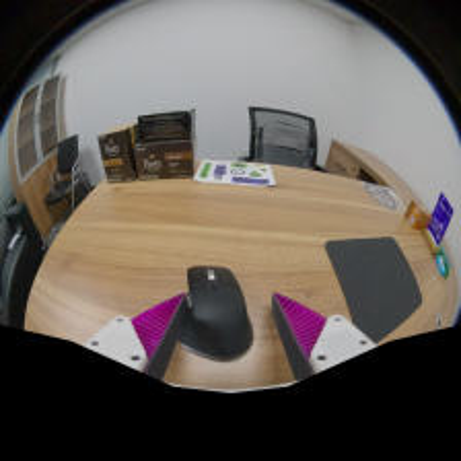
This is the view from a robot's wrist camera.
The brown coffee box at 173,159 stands 8.9 cm high.
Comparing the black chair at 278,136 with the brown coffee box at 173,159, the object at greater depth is the black chair.
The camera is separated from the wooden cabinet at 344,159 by 98.6 cm.
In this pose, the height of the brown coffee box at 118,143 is 14.4 cm.
